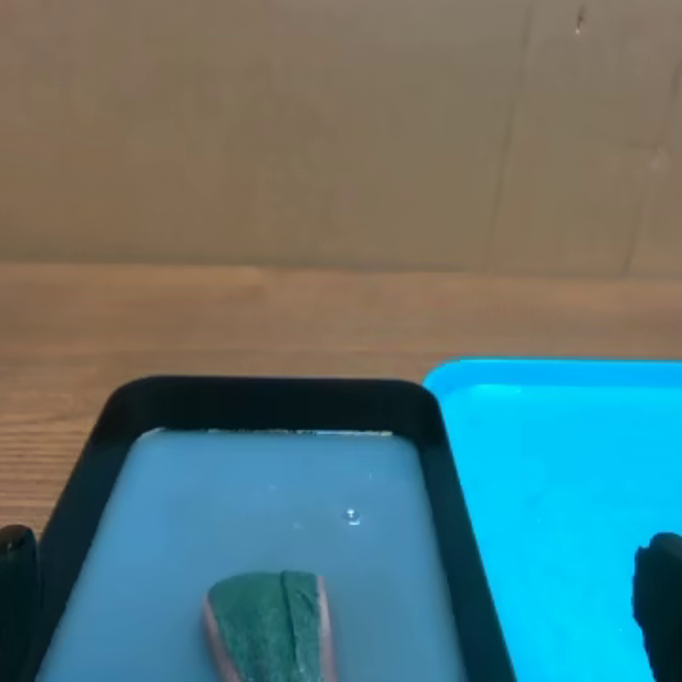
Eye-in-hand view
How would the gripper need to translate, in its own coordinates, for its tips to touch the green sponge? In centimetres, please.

That's 3.0 centimetres to the left, 13.1 centimetres down and 10.3 centimetres forward.

